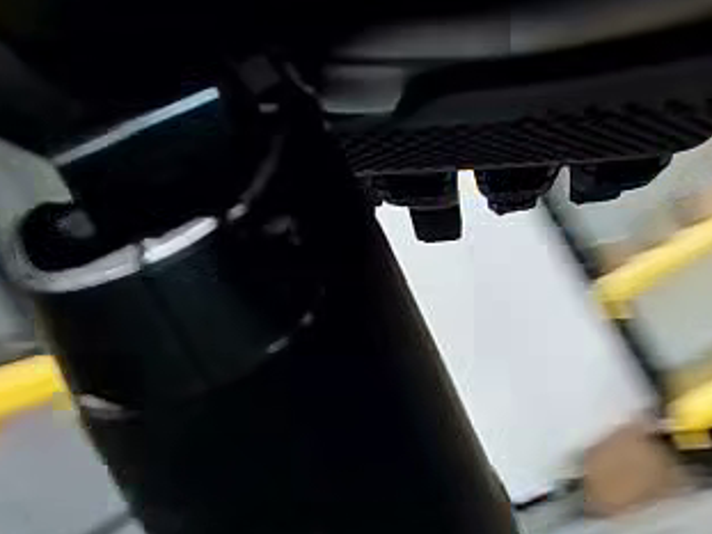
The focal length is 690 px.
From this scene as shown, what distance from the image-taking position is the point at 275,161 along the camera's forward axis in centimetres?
6.1

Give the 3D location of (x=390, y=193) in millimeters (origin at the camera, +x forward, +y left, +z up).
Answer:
(117, -6, 12)

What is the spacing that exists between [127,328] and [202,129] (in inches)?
0.71

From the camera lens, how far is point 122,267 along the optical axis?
6.0cm

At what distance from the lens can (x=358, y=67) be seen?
0.204 ft

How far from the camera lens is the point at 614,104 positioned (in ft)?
0.22

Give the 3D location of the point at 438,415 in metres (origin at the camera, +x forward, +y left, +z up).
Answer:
(0.071, -0.009, -0.016)

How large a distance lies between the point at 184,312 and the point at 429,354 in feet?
0.08

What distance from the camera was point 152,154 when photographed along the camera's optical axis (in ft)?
0.20

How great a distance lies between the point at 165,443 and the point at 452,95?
0.04 m

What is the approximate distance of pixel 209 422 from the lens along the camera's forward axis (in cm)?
6.3

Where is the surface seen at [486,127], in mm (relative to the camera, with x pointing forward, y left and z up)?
(73, -14, 14)

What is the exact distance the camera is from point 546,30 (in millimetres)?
58

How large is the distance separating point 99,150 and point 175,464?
0.03 m

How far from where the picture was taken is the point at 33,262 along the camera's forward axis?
6.5 cm

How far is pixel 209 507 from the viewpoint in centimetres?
6.6

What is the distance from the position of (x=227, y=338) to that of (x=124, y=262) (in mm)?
10
